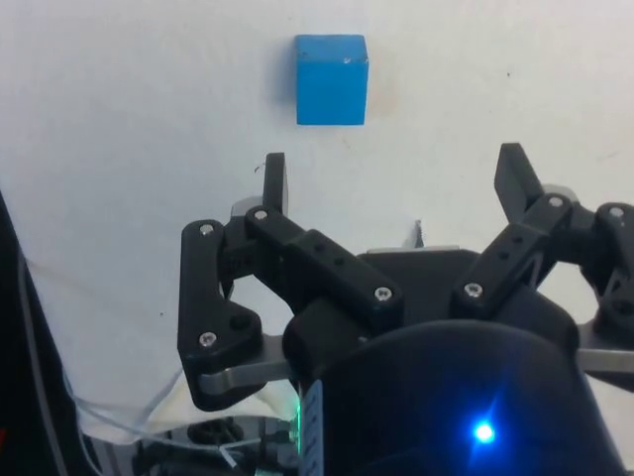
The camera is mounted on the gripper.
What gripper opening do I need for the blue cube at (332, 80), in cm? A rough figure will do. 5
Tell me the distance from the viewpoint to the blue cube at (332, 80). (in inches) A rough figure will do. 17
